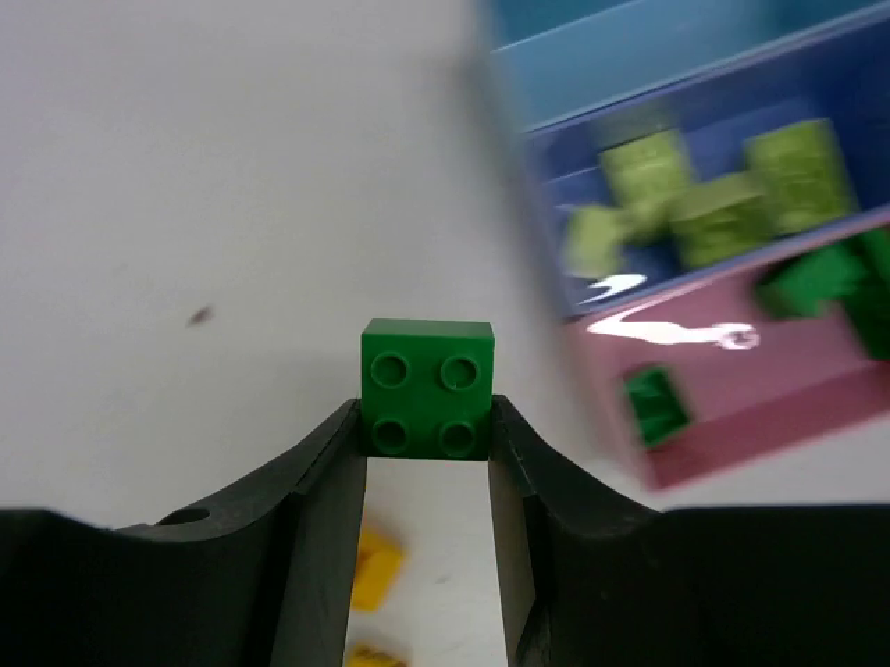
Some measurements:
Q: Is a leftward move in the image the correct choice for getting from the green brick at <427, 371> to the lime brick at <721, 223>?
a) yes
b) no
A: b
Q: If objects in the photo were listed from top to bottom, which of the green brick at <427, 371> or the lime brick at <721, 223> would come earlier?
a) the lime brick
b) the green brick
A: a
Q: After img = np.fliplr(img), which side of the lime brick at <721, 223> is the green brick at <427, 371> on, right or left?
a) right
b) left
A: a
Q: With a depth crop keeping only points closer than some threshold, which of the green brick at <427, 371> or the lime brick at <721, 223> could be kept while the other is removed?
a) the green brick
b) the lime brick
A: a
